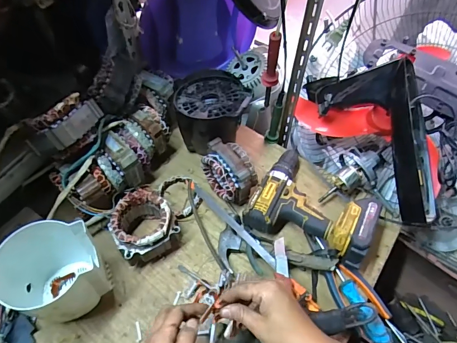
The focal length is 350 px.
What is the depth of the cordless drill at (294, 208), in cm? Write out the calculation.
Edges: (258, 184), (371, 241)
Physical size across the line of sight: about 23.3 cm
Size in the image = sqrt((371 - 258)^2 + (241 - 184)^2) = 127 px
Distance = focal length * physical size / size in the image = 350 * 23.3 / 127 = 64.2 cm
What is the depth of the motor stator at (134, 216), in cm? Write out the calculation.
Edges: (126, 192), (158, 257)
Physical size across the line of sight: about 12.8 cm
Size in the image = sqrt((158 - 126)^2 + (257 - 192)^2) = 72 px
Distance = focal length * physical size / size in the image = 350 * 12.8 / 72 = 62.2 cm
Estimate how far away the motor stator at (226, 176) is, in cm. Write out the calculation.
Edges: (212, 140), (245, 203)
Physical size across the line of sight: about 13.5 cm
Size in the image = sqrt((245 - 212)^2 + (203 - 140)^2) = 71 px
Distance = focal length * physical size / size in the image = 350 * 13.5 / 71 = 66.5 cm
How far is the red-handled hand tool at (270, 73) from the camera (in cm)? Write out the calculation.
Edges: (273, 31), (267, 106)
Physical size across the line of sight: about 13.4 cm
Size in the image = sqrt((273 - 267)^2 + (106 - 31)^2) = 75 px
Distance = focal length * physical size / size in the image = 350 * 13.4 / 75 = 62.5 cm
